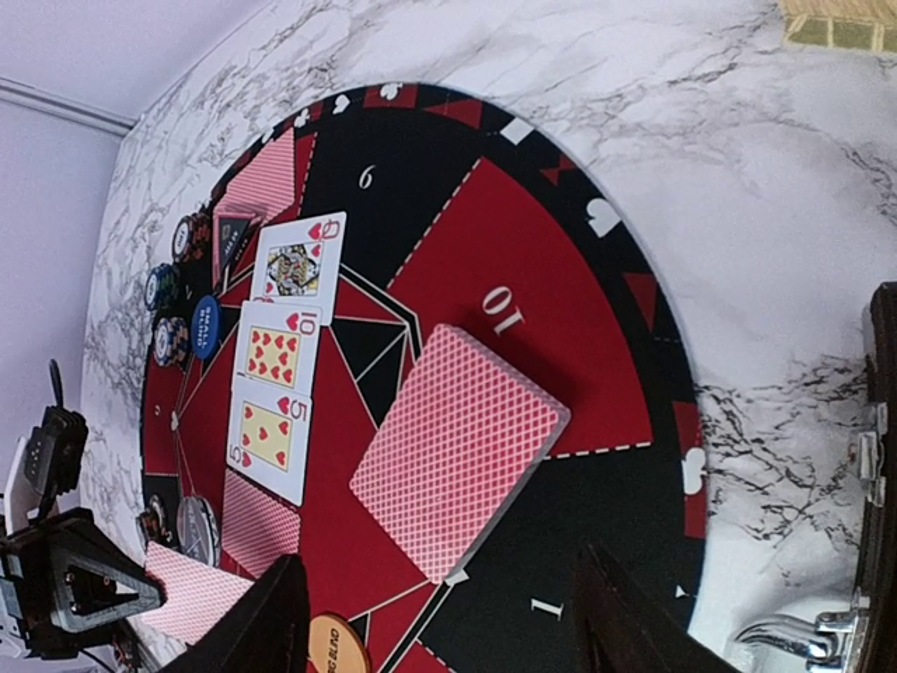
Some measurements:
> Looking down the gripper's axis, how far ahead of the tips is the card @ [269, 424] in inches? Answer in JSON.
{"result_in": 6.4}
